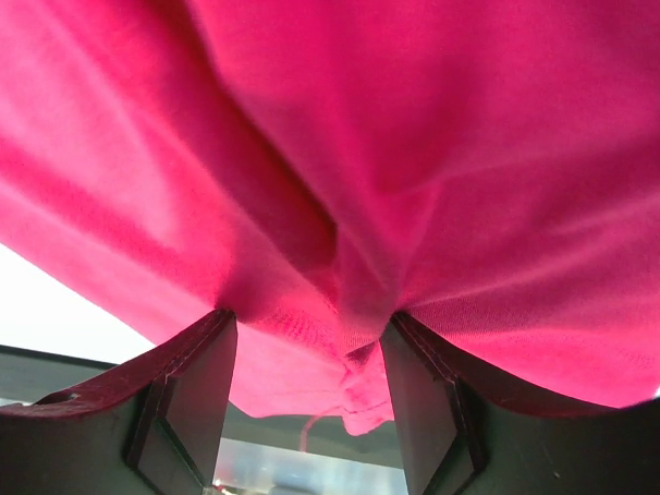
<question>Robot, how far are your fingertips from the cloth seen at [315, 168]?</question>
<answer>6.4 cm</answer>
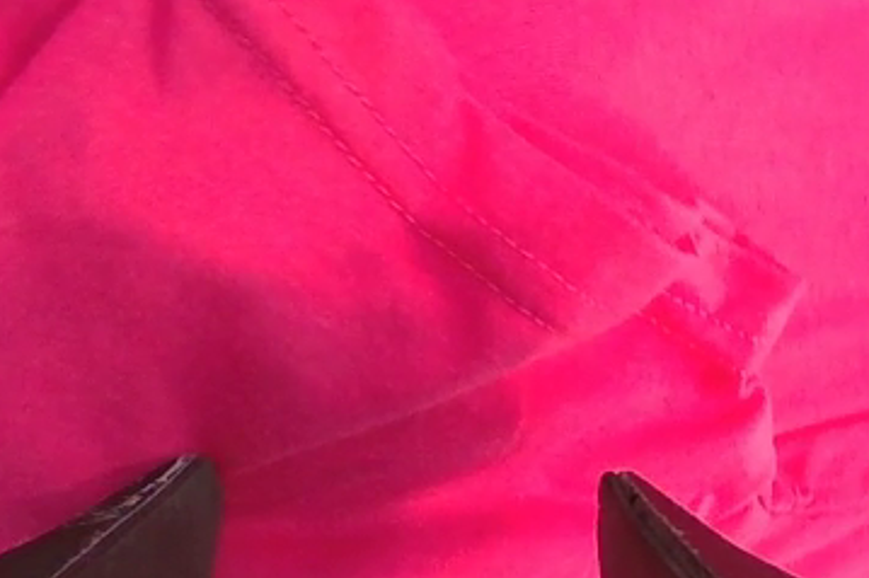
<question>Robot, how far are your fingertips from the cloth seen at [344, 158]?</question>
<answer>5.1 cm</answer>
